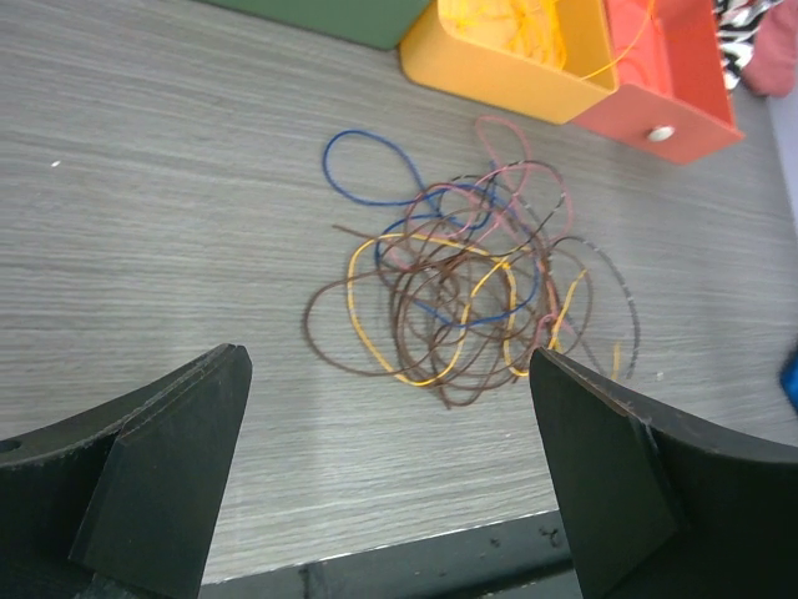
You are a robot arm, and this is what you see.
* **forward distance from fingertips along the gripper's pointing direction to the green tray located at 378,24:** 287 millimetres
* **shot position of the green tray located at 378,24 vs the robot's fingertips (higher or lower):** higher
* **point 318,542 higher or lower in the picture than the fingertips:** lower
